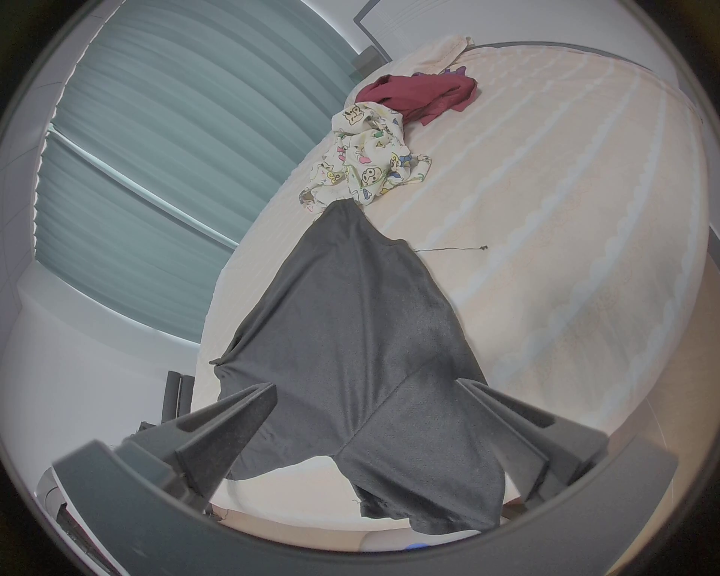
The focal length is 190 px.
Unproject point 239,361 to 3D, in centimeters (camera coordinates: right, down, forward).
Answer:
(-29.5, 18.0, 41.7)

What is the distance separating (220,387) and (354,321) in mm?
542

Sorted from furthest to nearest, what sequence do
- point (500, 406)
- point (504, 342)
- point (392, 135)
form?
point (392, 135)
point (504, 342)
point (500, 406)

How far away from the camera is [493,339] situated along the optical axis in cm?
13.7

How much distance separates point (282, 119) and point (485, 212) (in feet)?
5.096

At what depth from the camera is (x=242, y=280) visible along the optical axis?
72.7 centimetres

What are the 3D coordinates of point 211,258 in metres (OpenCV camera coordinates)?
(-1.341, -0.267, 1.490)

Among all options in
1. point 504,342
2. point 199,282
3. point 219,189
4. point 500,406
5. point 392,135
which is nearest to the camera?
point 500,406

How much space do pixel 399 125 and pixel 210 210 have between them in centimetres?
159.3

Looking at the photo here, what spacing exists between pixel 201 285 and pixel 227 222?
0.740 meters

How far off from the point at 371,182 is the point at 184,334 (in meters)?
2.812

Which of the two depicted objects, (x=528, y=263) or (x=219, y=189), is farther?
(x=219, y=189)

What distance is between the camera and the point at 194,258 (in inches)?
55.87

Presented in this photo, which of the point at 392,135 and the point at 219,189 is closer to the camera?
the point at 392,135

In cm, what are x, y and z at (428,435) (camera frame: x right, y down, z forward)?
(5.7, 12.1, 13.1)

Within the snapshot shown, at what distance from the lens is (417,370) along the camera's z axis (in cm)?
16.1

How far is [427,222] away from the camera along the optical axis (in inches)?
9.08

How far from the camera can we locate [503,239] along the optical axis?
6.26 inches

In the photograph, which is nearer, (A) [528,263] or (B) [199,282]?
(A) [528,263]

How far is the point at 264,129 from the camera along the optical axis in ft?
3.425

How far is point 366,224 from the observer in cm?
29.6

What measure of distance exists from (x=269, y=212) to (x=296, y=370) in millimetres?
949

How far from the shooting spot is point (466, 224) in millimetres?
193
